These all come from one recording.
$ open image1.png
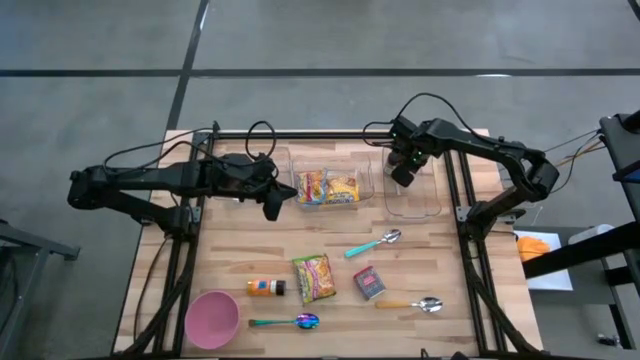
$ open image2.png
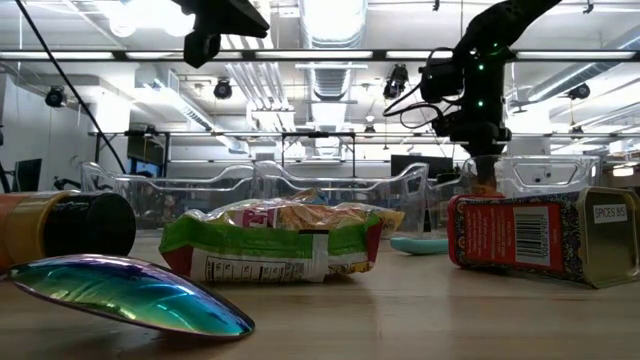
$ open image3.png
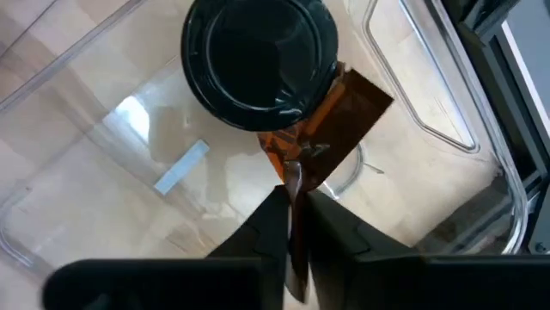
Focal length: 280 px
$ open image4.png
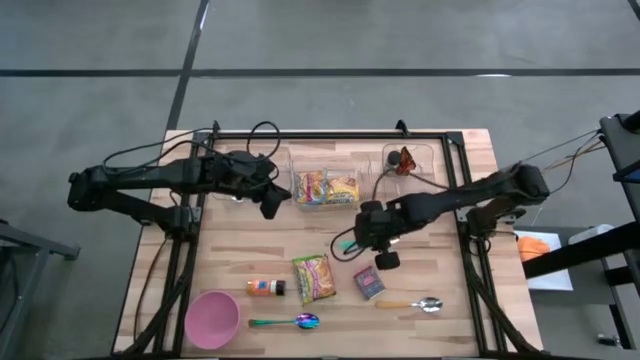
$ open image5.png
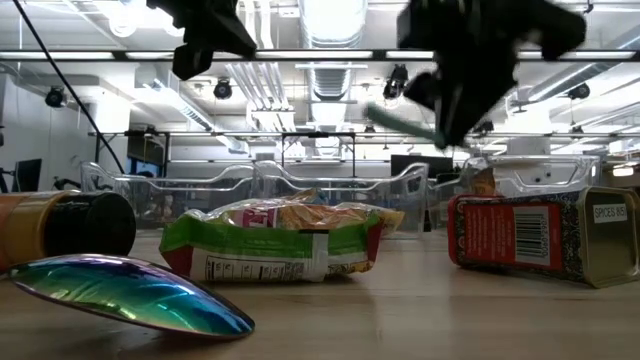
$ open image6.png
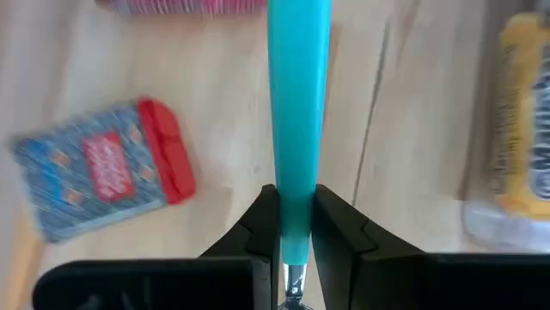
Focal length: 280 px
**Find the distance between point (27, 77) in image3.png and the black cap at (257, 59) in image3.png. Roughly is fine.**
around 16 cm

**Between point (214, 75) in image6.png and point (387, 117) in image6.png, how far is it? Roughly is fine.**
around 13 cm

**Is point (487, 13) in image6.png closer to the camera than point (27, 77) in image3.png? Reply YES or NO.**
NO

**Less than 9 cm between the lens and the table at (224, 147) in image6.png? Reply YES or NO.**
NO

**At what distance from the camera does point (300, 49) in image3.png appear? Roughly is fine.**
around 8 cm

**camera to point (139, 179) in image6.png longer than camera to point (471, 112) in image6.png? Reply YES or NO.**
NO

